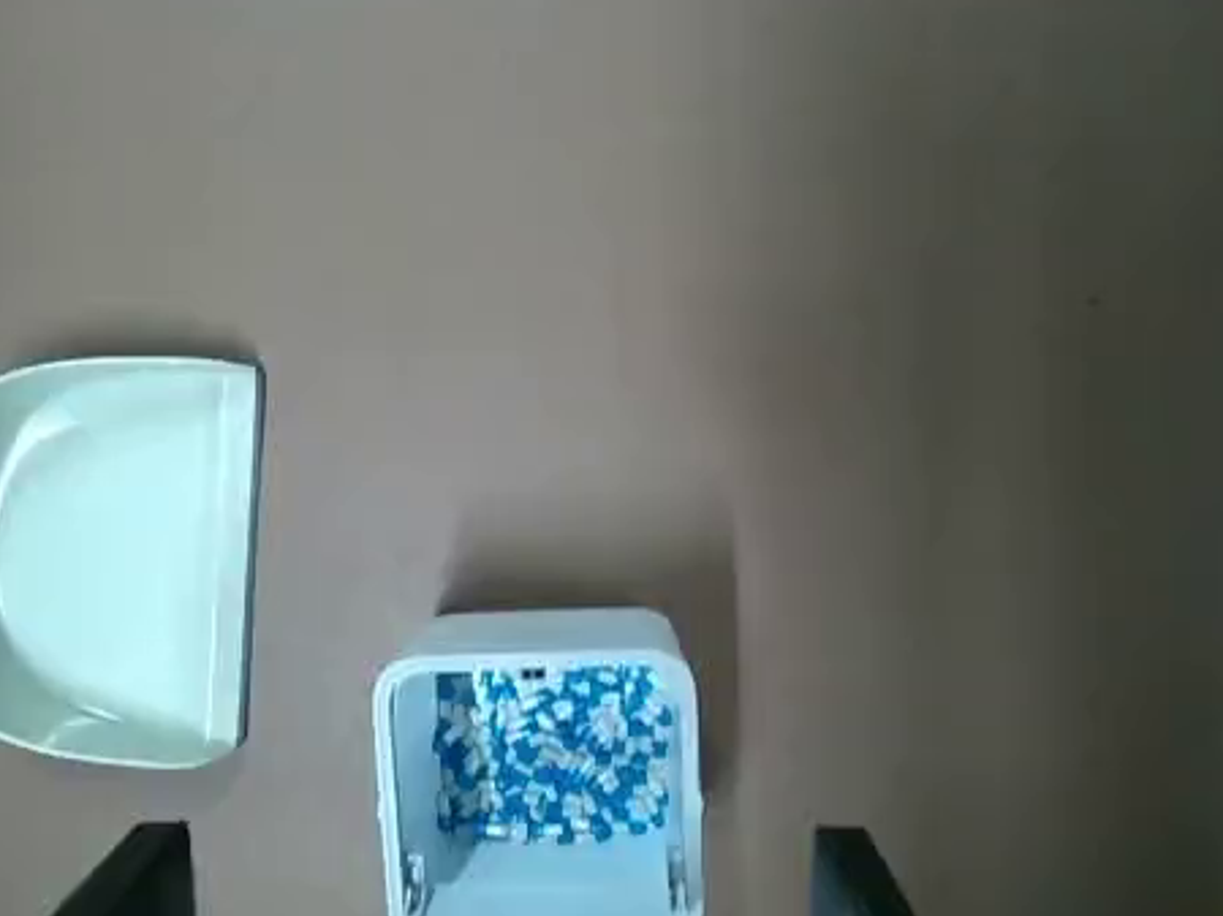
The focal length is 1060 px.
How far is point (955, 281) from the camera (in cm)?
57.2
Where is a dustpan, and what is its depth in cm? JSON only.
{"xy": [99, 558], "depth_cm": 60.8}
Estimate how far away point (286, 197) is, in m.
0.582
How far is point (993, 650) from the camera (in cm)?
59.2
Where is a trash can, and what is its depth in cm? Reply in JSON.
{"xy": [534, 854], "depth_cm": 58.7}
